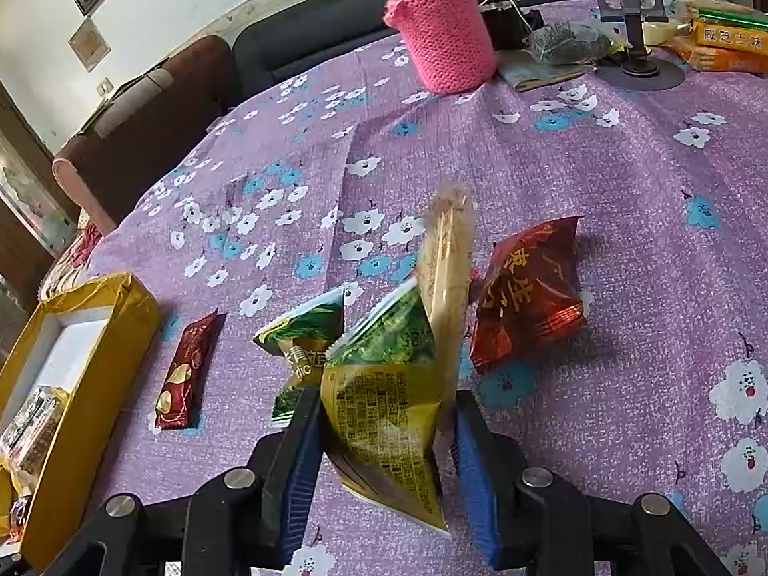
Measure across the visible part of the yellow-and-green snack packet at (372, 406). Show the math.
Real size: about 3.0 cm
Edges: (325, 409), (438, 403)
Size in pixels = sqrt((438 - 325)^2 + (409 - 403)^2) = 113 px
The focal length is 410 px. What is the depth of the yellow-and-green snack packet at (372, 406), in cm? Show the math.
Depth = focal length * real size / size in pixels = 410 * 3.0 / 113 = 10.9 cm
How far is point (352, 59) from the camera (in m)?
0.542
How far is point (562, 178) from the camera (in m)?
0.212
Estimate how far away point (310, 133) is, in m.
0.414
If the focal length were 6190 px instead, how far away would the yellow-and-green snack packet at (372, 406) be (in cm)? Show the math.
Depth = focal length * real size / size in pixels = 6190 * 3.0 / 113 = 164.3 cm
